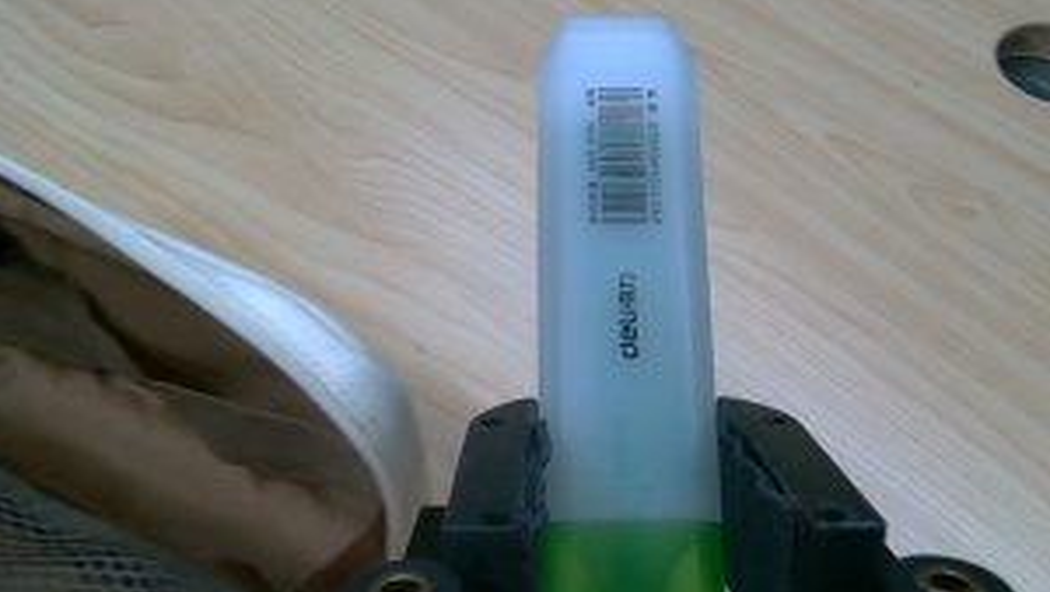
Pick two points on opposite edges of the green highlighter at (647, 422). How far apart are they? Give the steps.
True span ≈ 1.8 cm
Edges: (547, 422), (712, 422)
Span in pixels = 712 − 547 = 165 px
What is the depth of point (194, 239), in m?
0.292
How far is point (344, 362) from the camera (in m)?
0.158
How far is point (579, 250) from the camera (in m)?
0.086
